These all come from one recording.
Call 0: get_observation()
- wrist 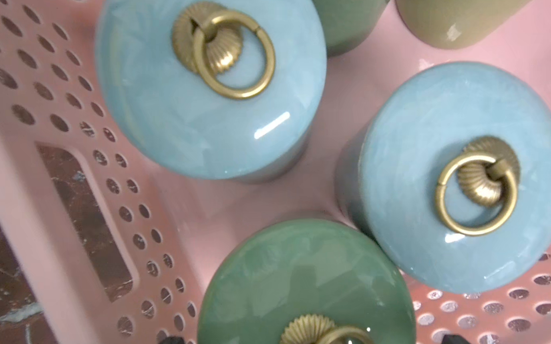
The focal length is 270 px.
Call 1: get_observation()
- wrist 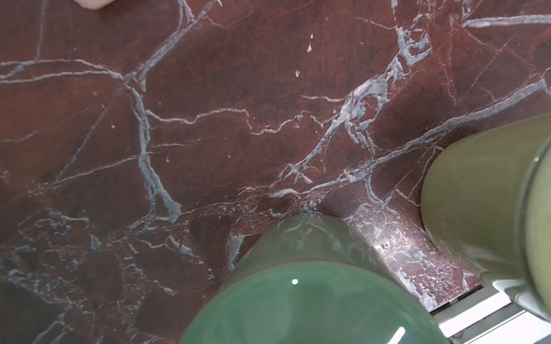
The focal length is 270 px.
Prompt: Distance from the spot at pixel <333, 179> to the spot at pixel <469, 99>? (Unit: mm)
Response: 94

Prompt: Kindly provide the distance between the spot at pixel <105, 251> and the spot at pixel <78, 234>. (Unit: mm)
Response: 19

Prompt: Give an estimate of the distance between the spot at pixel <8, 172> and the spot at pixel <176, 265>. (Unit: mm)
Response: 111

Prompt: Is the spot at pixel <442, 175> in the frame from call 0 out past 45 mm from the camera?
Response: Yes.

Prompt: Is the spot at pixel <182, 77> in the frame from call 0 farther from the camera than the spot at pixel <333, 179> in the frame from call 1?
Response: No.

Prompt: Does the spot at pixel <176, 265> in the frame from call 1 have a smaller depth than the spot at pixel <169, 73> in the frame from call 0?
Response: No.

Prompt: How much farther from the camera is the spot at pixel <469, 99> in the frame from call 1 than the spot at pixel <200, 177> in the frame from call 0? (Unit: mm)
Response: 54

